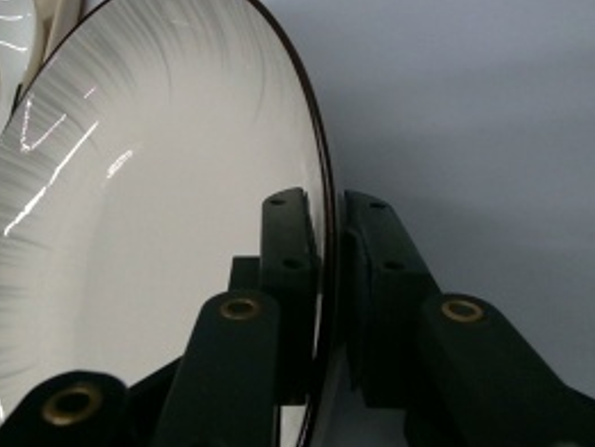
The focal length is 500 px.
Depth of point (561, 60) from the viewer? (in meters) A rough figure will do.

0.11 m.

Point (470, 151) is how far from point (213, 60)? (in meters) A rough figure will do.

0.09 m.

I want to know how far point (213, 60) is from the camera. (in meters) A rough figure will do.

0.16 m.

